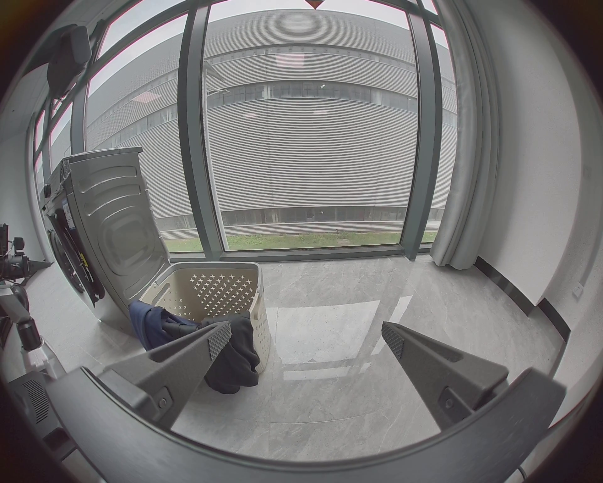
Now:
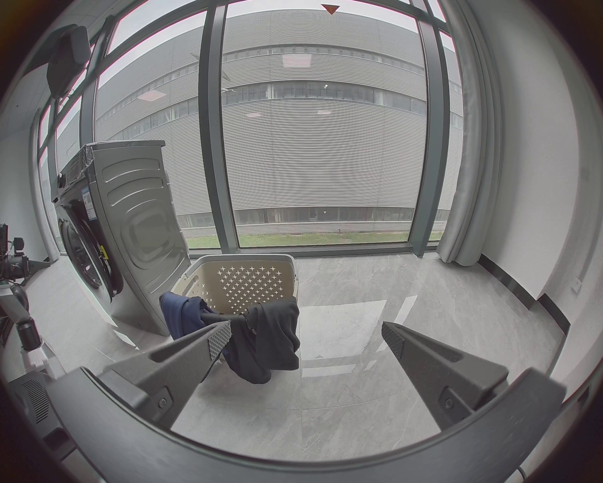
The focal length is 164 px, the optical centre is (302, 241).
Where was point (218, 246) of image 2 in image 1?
[203, 250]
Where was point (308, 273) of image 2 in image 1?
[291, 278]
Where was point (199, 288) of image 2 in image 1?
[171, 295]
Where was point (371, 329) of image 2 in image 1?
[352, 340]
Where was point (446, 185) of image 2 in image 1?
[439, 185]
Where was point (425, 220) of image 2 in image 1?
[417, 222]
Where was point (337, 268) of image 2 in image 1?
[322, 273]
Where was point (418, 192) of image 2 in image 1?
[410, 192]
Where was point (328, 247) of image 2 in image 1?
[314, 250]
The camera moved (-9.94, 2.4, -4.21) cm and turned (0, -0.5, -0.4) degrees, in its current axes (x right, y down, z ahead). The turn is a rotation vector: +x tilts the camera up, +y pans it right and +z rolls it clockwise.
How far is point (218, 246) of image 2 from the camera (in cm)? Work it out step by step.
Match in image 1: (203, 250)
Lens distortion: too large to triangulate
Depth by eye ≈ 123.9 cm
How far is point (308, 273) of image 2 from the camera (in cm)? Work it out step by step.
Match in image 1: (291, 278)
Lens distortion: small
With the camera's turn undone = (291, 278) rotated by (0, 0.5, 0.4) degrees = (292, 278)
Disparity in x = 292 - 308 = -16 px
Pixels from centre = 292 - 302 = -10 px
Depth = (focal length · move right - pixels from centre · move ahead) / disparity = (164 · (-9.94) - (-10) · (-4.21)) / (-16) = (-1630.16 - 42.1) / (-16) = -1672.26 / (-16) = 104.5 cm
